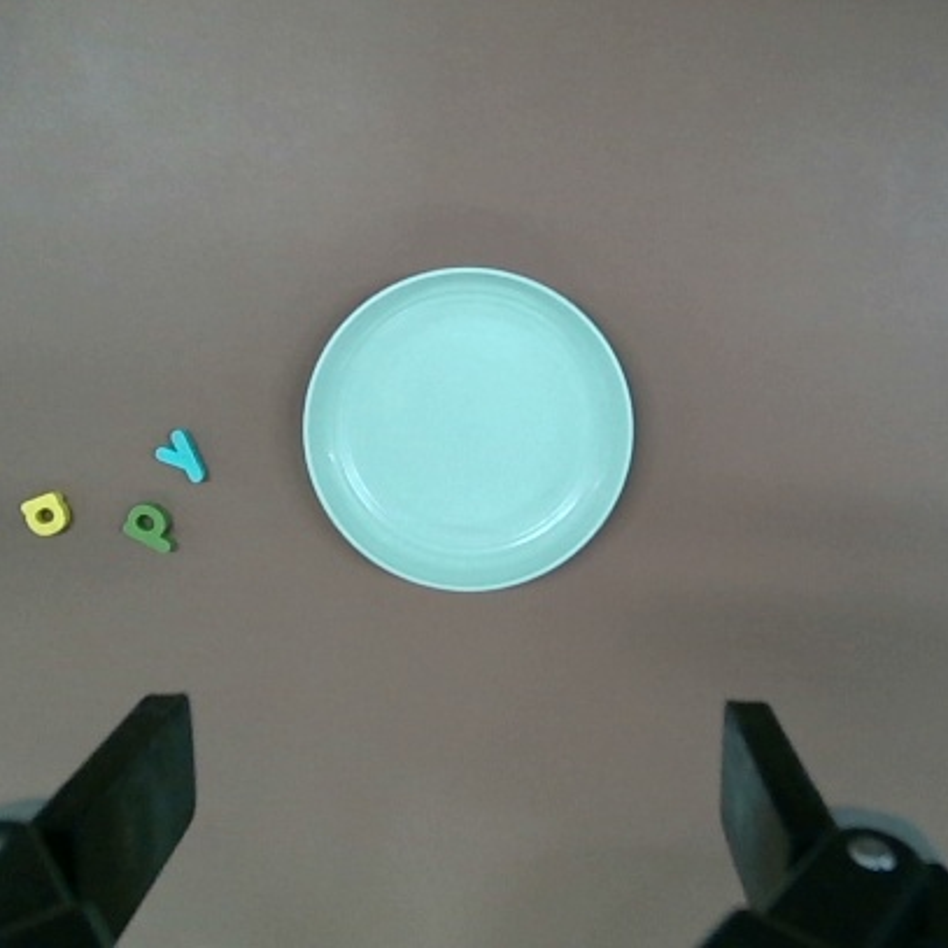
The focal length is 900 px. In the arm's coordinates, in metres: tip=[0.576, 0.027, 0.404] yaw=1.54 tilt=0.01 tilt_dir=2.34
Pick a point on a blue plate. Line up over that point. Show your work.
Blue plate: pixel (469, 413)
Spot straight below the gripper: (496, 419)
Offset right in the picture ≈ -0.017 m
Offset up in the picture ≈ 0.004 m
Picture right, in the arm's axes = (cos(yaw), sin(yaw)) = (cos(1.54), sin(1.54)) = (0.031, 1.000)
Picture up, in the arm's axes = (-sin(yaw), cos(yaw)) = (-1.000, 0.031)
Move = offset right * picture right + offset up * picture up = -0.017 * (0.031, 1.000) + 0.004 * (-1.000, 0.031) = (-0.005, -0.017) m
Target = tip + move = (0.576, 0.027) + (-0.005, -0.017) = (0.571, 0.010) m
Distance to move = sqrt((-0.005)^2 + (-0.017)^2) = 0.018 m
Lined up before moving (within 0.02 m)? 0.018 < 0.02, so yes
